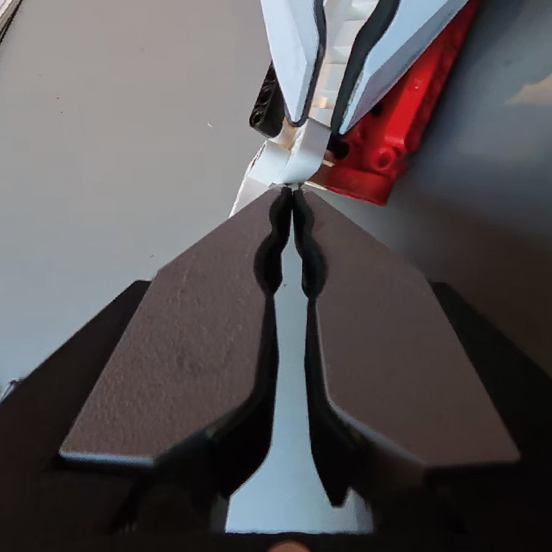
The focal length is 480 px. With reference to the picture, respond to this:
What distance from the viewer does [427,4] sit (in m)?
0.106

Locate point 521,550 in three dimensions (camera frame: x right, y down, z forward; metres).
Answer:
(0.028, 0.031, 0.057)

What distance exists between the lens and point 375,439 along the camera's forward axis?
0.225 feet

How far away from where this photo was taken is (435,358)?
8.0cm

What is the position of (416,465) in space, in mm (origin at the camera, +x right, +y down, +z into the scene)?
(19, 24, 66)

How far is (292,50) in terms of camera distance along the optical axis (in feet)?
0.389

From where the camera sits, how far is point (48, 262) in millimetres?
220

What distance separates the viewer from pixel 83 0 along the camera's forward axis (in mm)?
238

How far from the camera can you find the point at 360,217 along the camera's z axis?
15.6 cm

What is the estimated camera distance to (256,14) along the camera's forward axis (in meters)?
0.187

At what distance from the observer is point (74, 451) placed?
0.069 metres
